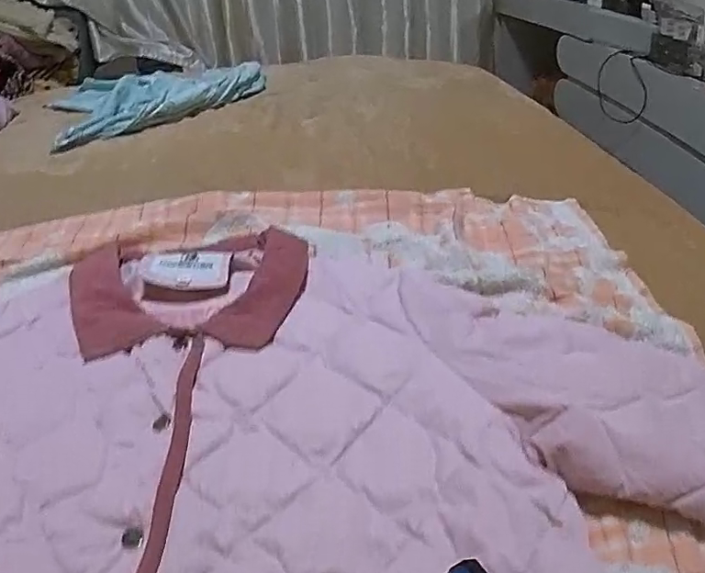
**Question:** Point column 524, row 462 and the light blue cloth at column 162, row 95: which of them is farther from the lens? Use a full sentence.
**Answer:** Comparing point column 524, row 462 with the light blue cloth at column 162, row 95, the object at greater depth is the light blue cloth at column 162, row 95.

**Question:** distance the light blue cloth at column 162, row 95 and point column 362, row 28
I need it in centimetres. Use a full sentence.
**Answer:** The direct distance between the light blue cloth at column 162, row 95 and point column 362, row 28 works out to 176.9 cm.

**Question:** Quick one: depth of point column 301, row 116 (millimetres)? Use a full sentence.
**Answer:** The depth of point column 301, row 116 is 1090 mm.

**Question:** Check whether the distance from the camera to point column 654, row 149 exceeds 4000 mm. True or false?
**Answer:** False

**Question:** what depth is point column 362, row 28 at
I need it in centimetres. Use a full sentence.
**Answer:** From where the picture was taken, point column 362, row 28 is about 260.3 cm away.

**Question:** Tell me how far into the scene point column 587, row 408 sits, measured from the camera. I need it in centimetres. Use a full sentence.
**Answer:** Point column 587, row 408 has a depth from the camera of 35.6 cm.

